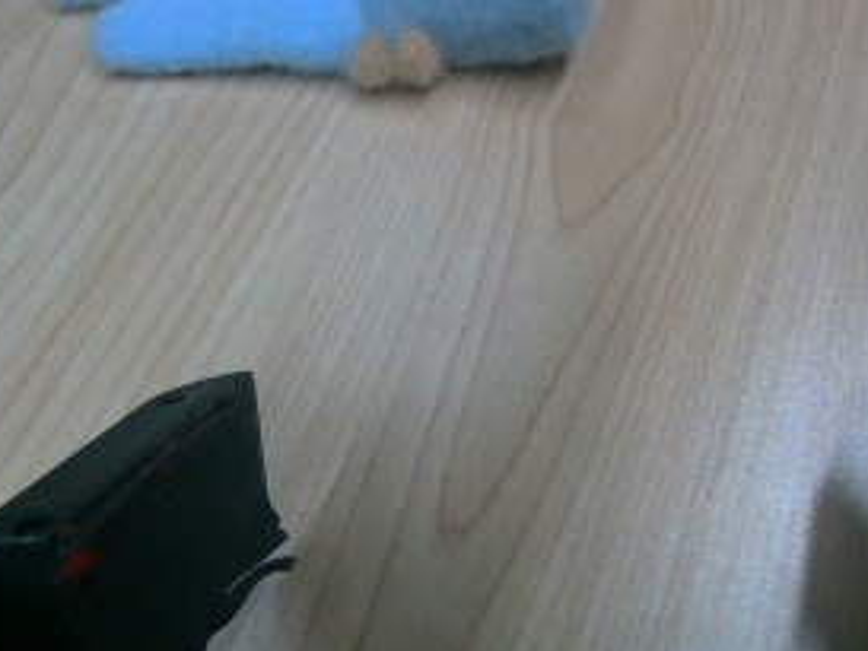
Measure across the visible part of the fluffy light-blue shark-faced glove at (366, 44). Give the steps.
Physical span ~ 10.0 cm
Opposite edges: (93, 44), (573, 44)
Span in pixels = 573 - 93 = 480 px
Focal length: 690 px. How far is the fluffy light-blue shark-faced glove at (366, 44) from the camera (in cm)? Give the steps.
Depth = focal length * physical span / span in pixels = 690 * 10.0 / 480 = 14.4 cm
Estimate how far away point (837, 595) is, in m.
0.10
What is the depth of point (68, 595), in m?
0.06
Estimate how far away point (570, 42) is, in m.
0.13
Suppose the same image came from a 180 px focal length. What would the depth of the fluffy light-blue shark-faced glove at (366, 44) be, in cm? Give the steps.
Depth = focal length * physical span / span in pixels = 180 * 10.0 / 480 = 3.8 cm
